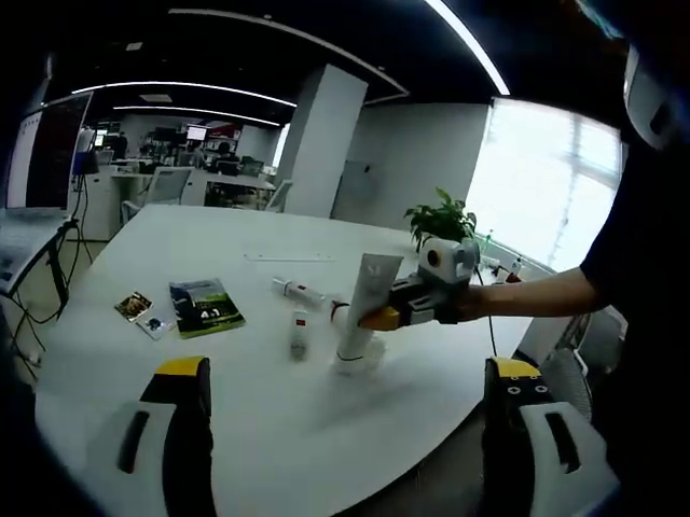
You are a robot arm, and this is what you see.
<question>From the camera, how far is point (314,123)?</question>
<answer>259.1 centimetres</answer>
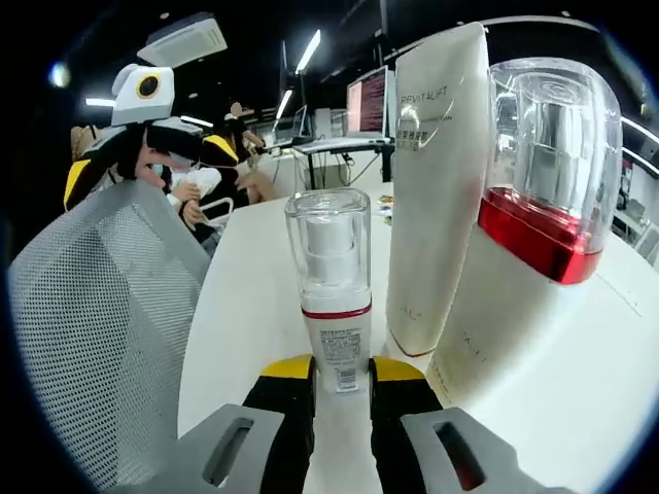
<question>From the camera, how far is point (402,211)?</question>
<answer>9.3 centimetres</answer>
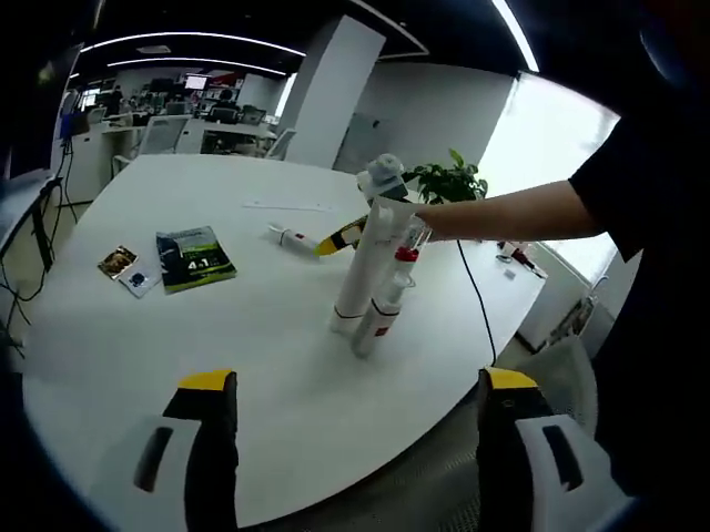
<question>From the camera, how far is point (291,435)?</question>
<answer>17.5 centimetres</answer>
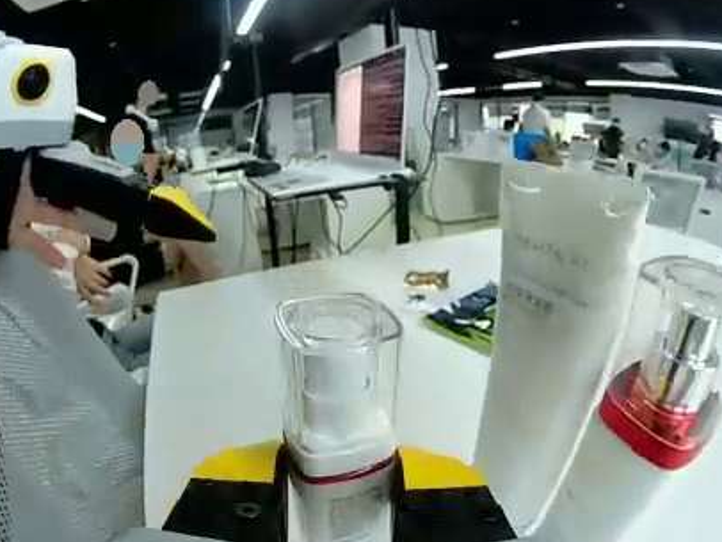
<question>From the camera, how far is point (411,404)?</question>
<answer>28.1 centimetres</answer>
